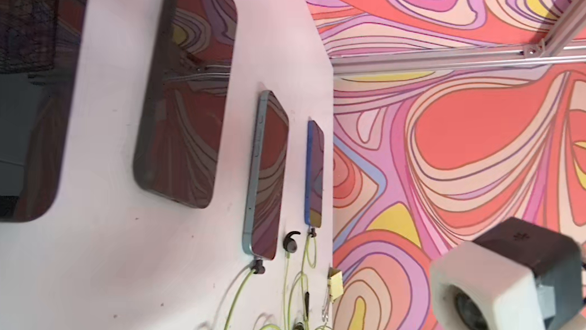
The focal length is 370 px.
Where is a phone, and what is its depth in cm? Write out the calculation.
Position in the image: (272, 120)
Edges: (258, 257), (274, 95)
Span in the image = √((274 − 258)² + (257 − 95)²) = 163 px
Physical span ≈ 14.9 cm
Depth = focal length × physical span ÷ span in the image = 370 × 14.9 ÷ 163 = 33.8 cm
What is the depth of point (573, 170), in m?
0.741
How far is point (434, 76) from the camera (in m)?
0.822
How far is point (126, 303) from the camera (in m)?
0.178
